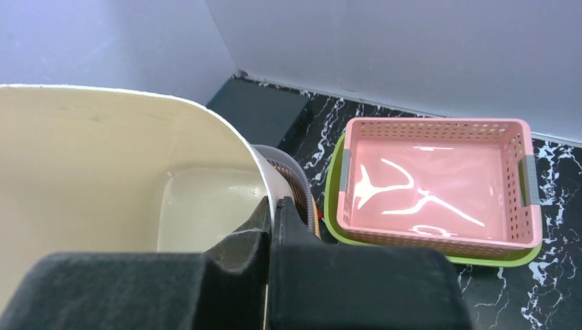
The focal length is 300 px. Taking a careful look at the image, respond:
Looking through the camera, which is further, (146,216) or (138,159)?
(146,216)

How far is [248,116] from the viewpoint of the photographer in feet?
2.642

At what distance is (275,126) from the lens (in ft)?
2.505

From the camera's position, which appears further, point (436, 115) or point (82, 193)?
point (436, 115)

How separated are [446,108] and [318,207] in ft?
1.300

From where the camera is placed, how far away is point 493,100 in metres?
0.643

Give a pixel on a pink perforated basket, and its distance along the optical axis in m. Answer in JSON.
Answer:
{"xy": [433, 186], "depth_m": 0.570}

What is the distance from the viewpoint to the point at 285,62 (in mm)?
866

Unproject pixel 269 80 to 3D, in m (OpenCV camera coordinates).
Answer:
(-0.071, -0.278, 0.950)

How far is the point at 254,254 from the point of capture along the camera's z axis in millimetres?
76

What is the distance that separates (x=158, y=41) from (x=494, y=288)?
0.881 m

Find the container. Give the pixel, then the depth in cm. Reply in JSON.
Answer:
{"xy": [103, 166], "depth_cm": 19.1}

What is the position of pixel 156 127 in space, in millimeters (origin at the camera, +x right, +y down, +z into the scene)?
(-74, -22, 162)

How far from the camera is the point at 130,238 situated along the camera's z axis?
0.227 m

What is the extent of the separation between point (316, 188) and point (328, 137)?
146 mm

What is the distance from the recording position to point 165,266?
0.106 ft

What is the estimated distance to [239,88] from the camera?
2.881ft

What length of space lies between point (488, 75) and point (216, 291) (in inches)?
28.64

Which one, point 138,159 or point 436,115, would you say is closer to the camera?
point 138,159

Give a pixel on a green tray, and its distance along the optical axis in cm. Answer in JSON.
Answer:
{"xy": [483, 261], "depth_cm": 46.0}
